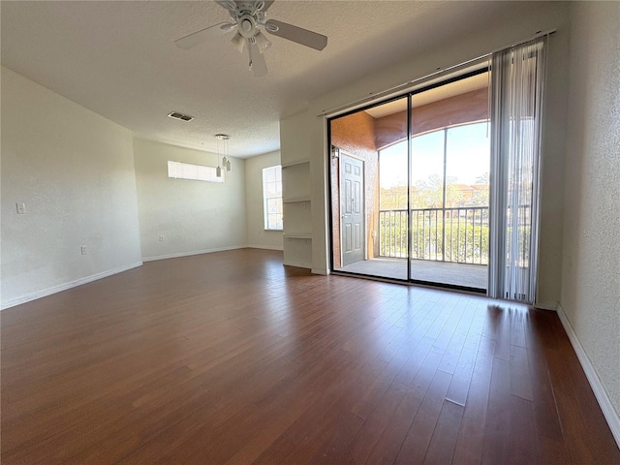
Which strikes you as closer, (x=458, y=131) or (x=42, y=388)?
(x=42, y=388)

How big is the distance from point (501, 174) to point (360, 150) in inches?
113

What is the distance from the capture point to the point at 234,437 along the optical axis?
1084 mm

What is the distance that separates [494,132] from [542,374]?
2.13 metres

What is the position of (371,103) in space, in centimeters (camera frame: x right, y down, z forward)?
(85, -180, 339)

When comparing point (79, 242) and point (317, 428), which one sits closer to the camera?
point (317, 428)

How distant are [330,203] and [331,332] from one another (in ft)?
7.98

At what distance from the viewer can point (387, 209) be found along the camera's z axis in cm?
542

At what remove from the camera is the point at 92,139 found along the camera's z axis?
412 cm

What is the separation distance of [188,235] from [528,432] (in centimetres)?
696

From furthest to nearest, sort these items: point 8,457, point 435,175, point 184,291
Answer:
point 435,175 → point 184,291 → point 8,457

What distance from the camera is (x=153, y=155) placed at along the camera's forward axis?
5863mm

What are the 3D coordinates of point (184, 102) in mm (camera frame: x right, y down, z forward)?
(-1971, -2047, 3838)

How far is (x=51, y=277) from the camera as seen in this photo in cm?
335

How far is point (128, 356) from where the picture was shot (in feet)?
5.79

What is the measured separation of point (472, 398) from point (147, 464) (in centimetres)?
152

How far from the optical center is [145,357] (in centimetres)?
173

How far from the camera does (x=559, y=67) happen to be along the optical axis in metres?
2.14

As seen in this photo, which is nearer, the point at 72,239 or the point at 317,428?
the point at 317,428

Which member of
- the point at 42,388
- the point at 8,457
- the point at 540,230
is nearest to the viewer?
the point at 8,457

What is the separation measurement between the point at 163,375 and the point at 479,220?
17.1 feet

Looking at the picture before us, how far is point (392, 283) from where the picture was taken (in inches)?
134

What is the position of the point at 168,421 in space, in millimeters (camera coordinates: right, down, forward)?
(-683, 911, 1176)
